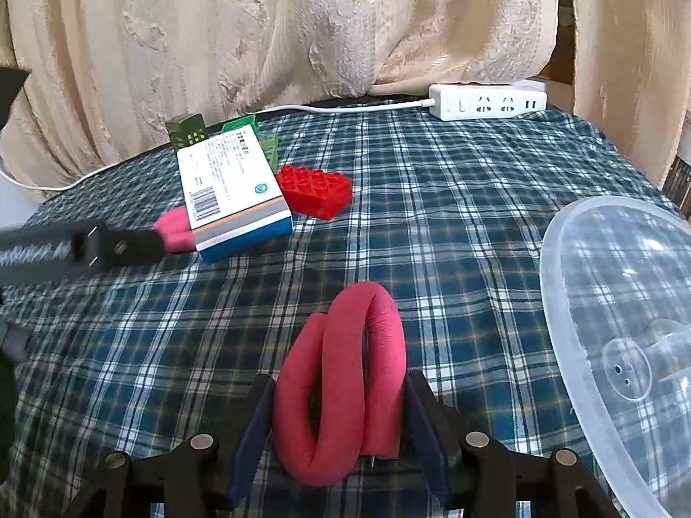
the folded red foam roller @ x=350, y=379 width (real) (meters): 0.047
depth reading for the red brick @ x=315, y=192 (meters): 0.206
